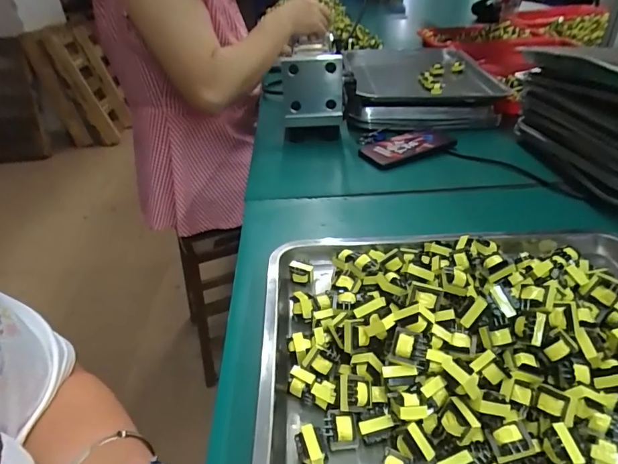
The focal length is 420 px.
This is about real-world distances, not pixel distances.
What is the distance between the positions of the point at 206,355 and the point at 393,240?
3.302 feet

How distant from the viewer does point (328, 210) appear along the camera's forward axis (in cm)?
56.0

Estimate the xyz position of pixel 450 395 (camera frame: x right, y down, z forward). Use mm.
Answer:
(98, 114, 288)

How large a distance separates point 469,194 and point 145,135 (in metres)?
0.663

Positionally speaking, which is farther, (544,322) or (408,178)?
(408,178)

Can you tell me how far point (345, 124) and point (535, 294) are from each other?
54.0cm

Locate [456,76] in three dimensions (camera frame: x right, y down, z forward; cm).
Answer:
(33.2, -35.2, 93.7)

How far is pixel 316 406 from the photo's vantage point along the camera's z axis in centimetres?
31.8

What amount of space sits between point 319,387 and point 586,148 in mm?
502

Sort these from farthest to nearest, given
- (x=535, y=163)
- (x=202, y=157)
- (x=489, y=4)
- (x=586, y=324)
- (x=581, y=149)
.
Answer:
(x=489, y=4)
(x=202, y=157)
(x=535, y=163)
(x=581, y=149)
(x=586, y=324)

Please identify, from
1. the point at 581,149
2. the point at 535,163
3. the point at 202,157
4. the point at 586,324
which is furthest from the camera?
the point at 202,157

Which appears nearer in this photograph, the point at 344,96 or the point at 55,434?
the point at 55,434

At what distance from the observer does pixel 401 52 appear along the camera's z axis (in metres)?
1.108

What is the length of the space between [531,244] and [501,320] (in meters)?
0.210

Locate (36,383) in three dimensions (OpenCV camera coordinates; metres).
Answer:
(-0.190, 0.105, 0.289)

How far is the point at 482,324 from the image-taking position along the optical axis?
1.038 feet

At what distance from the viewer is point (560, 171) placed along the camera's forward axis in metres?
0.588

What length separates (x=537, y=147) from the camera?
660 mm

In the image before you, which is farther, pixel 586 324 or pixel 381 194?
pixel 381 194

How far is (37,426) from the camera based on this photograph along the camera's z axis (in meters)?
0.292

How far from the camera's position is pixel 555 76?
55.9 centimetres

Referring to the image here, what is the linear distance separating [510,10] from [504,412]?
157.9 centimetres

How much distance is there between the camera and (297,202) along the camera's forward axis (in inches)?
22.74
